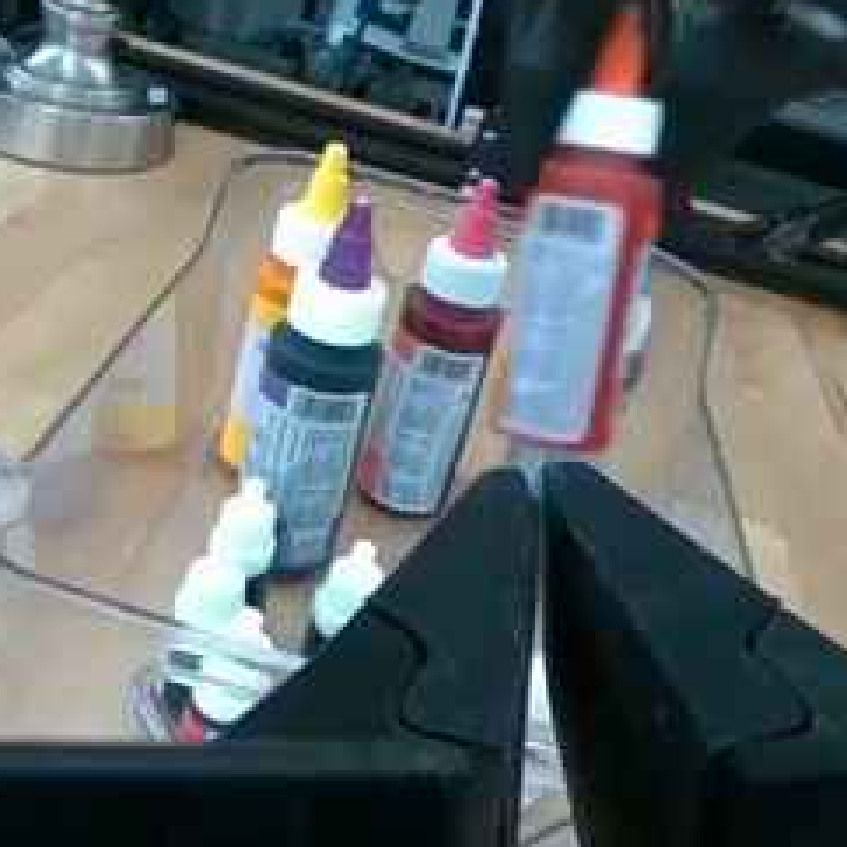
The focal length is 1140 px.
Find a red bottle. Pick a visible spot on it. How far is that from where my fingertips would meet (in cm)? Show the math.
Where the fingertips would meet: at (543, 517), depth ≈ 11.0 cm
Red bottle: at (593, 204), depth ≈ 30.5 cm
Ahead = object depth − fingertip depth = 30.5 − 11.0 = 19.5 cm
Right of the fingertips ≈ 3.2 cm
Down from the fingertips ≈ -5.0 cm
Distance = √(ahead² + right² + down²) = √(19.5² + 3.2² + (-5.0)²) = 20.4 cm
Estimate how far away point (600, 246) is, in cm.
30.7
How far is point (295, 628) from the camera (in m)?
0.341
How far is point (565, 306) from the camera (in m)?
0.312
